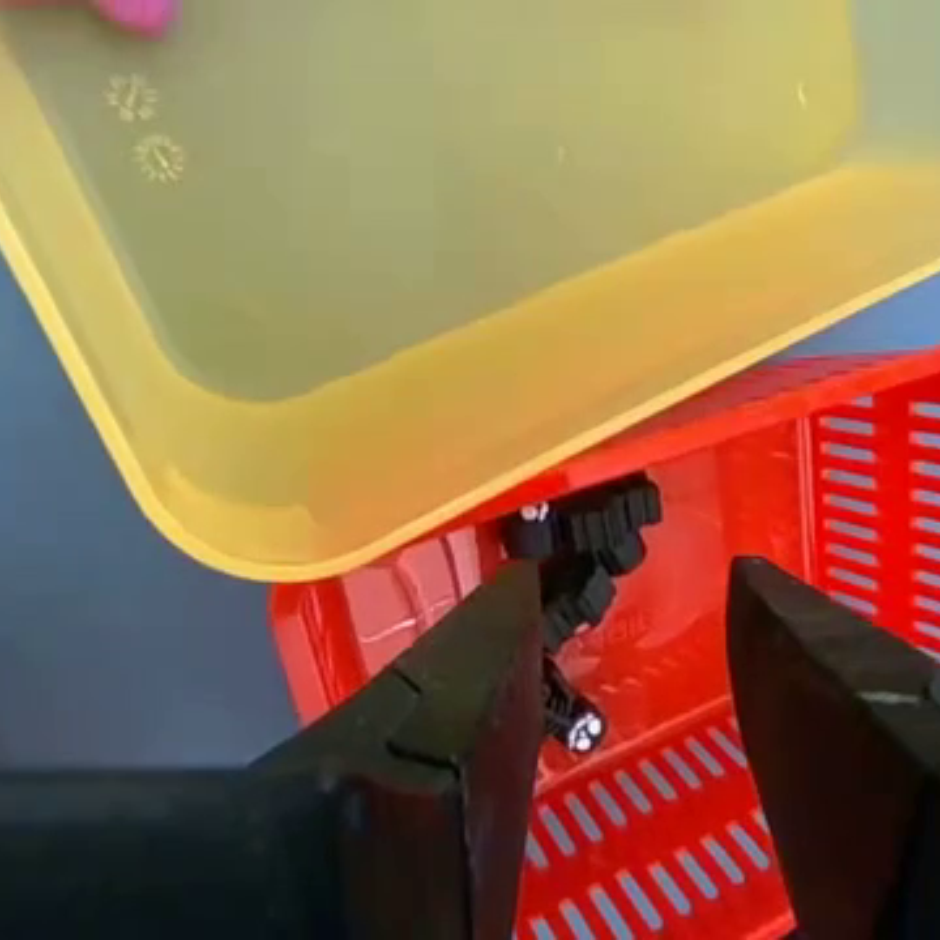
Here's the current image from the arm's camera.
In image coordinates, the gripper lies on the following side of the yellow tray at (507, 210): right.
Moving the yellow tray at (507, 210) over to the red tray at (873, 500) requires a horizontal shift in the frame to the right.
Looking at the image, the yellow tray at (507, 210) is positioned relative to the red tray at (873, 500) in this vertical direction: up.
